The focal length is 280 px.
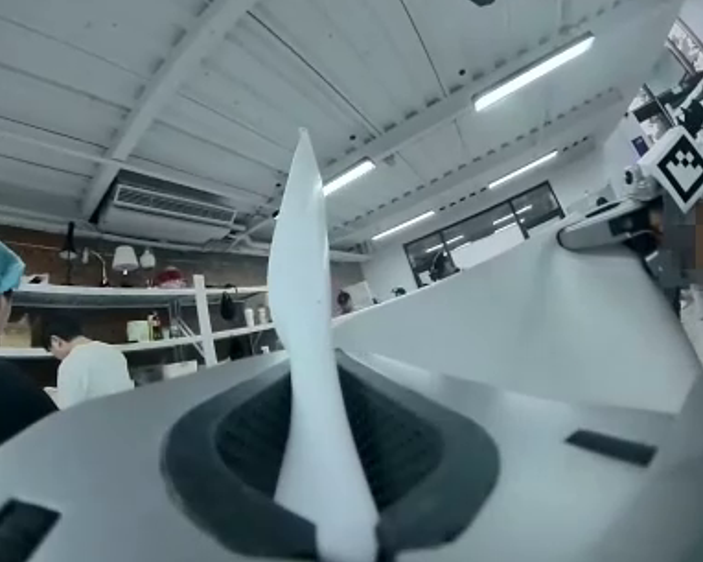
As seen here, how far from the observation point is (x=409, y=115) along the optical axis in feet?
7.667

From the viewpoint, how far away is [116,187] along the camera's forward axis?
5.485ft

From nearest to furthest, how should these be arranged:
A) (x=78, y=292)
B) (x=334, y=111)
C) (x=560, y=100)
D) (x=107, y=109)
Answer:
(x=107, y=109) < (x=78, y=292) < (x=334, y=111) < (x=560, y=100)

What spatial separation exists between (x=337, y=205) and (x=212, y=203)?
193.8 cm

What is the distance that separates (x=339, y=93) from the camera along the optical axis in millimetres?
1805

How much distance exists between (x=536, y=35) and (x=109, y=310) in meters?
4.601

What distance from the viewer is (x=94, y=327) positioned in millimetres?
1923

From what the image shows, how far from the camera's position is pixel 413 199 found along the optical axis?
4.325m

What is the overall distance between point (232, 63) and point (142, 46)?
0.553 m

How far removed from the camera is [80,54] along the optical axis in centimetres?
73.4

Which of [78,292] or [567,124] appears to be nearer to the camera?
[78,292]

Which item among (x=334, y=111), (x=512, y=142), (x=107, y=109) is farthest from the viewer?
(x=512, y=142)

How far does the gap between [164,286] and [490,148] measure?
4.407 m

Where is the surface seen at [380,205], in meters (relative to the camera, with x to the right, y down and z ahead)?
(0.489, -1.229, 4.472)

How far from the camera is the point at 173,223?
2386mm

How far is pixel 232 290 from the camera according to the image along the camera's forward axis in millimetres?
2676

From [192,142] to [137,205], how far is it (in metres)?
0.751

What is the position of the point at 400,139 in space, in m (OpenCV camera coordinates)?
(0.497, -1.326, 2.410)

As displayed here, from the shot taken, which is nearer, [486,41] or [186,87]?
[186,87]

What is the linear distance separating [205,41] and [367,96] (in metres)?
1.389

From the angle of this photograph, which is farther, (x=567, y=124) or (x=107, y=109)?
(x=567, y=124)

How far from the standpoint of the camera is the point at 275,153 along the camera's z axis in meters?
2.309

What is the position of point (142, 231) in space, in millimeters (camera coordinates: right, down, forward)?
(-2108, -419, 2321)
